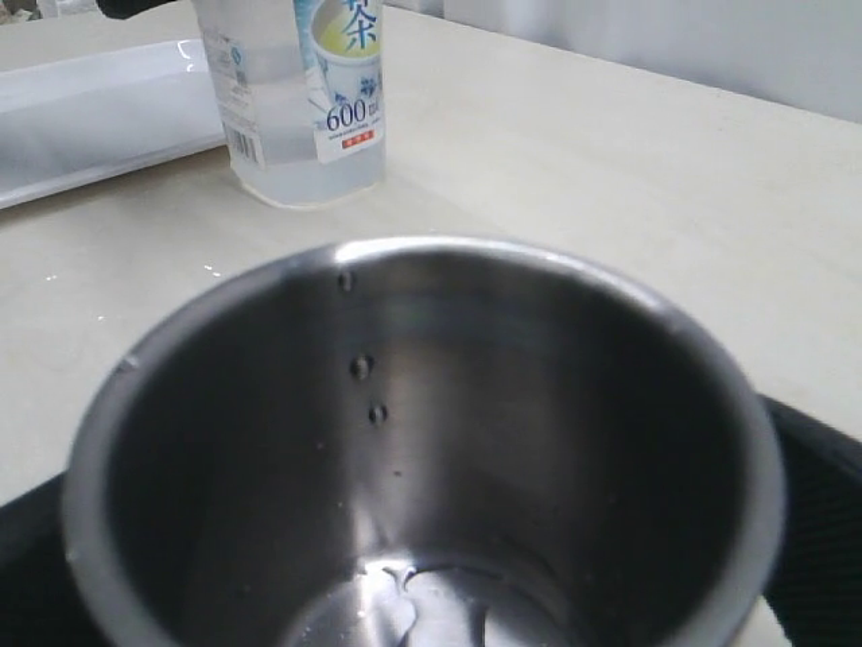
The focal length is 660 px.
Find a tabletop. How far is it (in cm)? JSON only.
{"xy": [204, 270], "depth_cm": 24.6}
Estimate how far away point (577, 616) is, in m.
0.12
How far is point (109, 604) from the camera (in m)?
0.06
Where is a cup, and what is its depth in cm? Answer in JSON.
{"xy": [243, 403], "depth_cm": 9.6}
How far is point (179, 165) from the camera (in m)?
0.32
